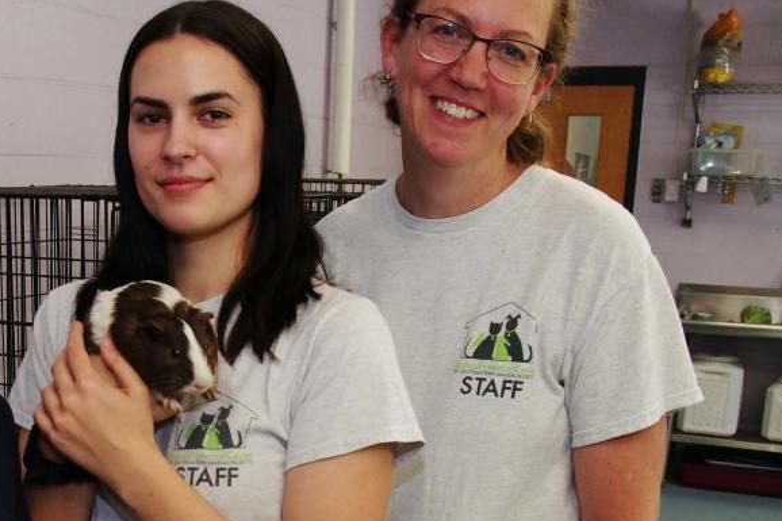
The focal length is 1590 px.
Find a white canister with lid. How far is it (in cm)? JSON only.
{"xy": [715, 397], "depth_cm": 468.4}
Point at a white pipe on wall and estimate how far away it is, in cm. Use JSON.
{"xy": [344, 48], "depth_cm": 418.3}
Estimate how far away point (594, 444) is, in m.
1.556
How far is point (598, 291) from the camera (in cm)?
155.0
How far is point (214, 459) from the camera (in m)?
1.484
